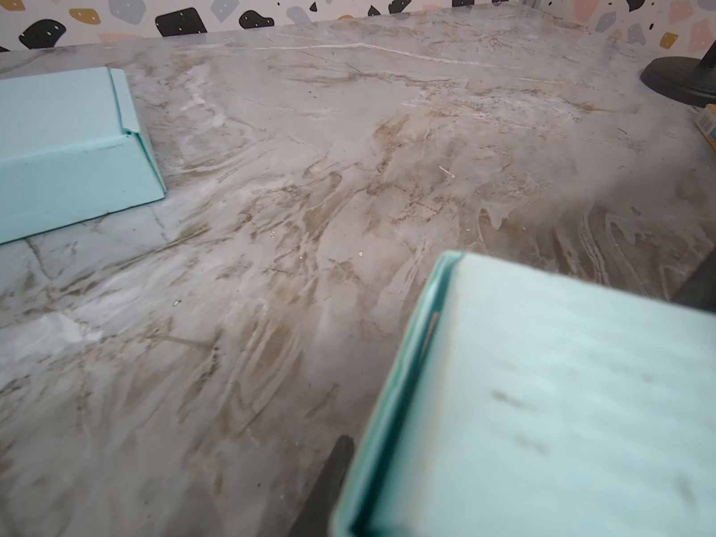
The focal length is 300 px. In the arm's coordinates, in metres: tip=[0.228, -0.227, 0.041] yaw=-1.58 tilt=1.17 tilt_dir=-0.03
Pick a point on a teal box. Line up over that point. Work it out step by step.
Teal box: pixel (60, 164)
Where the gripper would land: (379, 479)
Offset right in the picture ≈ -0.182 m
Offset up in the picture ≈ 0.136 m
Picture right, in the arm's axes = (cos(yaw), sin(yaw)) = (cos(-1.58), sin(-1.58)) = (-0.009, -1.000)
Picture up, in the arm's axes = (-sin(yaw), cos(yaw)) = (1.000, -0.009)
Move = offset right × picture right + offset up × picture up = -0.182 × (-0.009, -1.000) + 0.136 × (1.000, -0.009) = (0.138, 0.181) m
Goal = tip + move = (0.228, -0.227) + (0.138, 0.181) = (0.366, -0.046) m
Length of the move = √(0.138² + 0.181²) = 0.228 m
Lined up before moving (within 0.02 m)? 0.228 ≥ 0.02, so no
